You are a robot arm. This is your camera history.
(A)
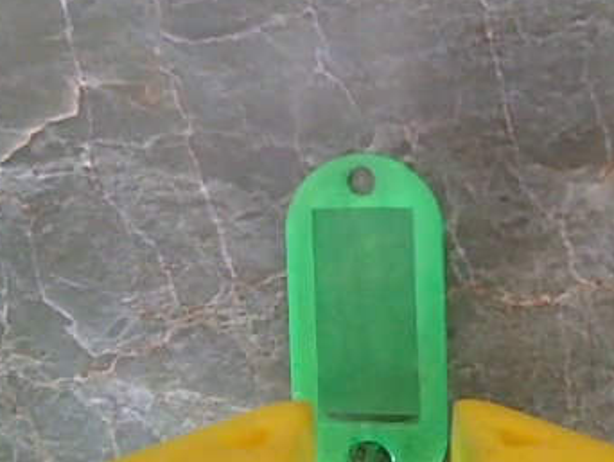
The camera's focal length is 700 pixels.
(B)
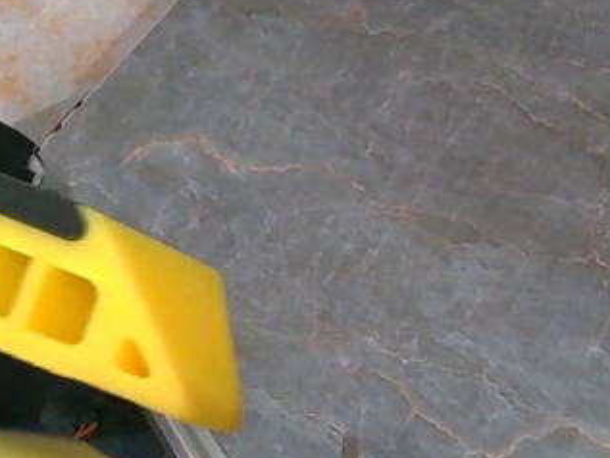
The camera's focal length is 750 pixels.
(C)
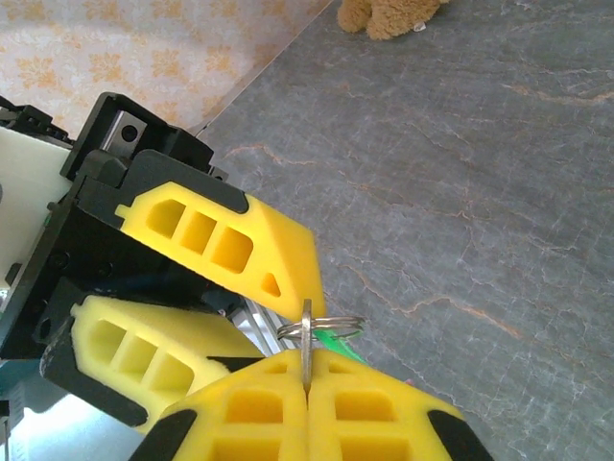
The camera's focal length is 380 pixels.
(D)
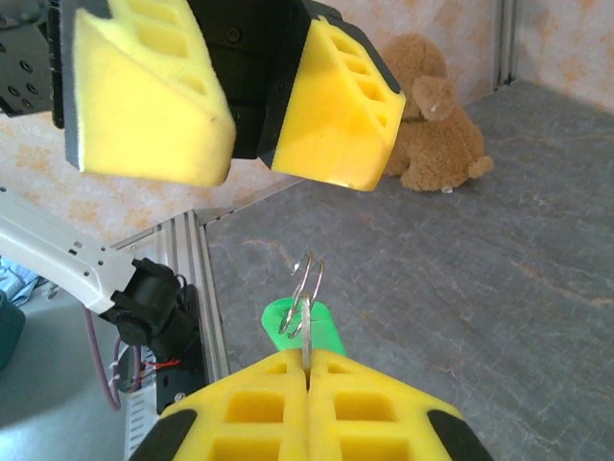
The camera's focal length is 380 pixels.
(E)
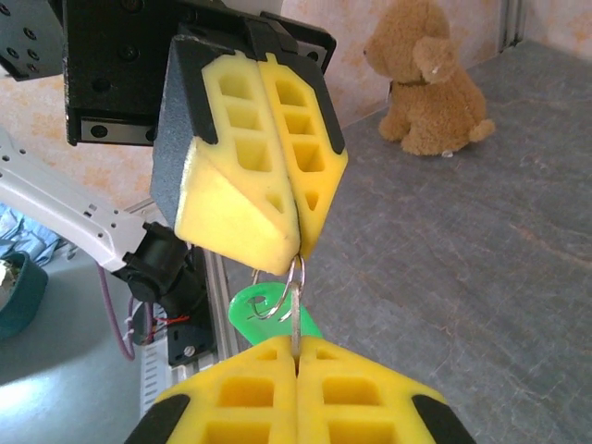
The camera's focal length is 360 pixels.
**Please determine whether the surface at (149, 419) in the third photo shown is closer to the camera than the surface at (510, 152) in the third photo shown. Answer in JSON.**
{"value": true}

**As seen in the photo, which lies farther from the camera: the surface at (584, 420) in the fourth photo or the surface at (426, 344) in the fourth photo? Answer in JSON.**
{"value": "surface at (426, 344) in the fourth photo"}

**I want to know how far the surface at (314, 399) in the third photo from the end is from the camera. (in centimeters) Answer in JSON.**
{"value_cm": 6.8}

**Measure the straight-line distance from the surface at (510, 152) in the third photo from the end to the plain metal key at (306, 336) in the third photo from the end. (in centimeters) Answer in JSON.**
{"value_cm": 40.9}

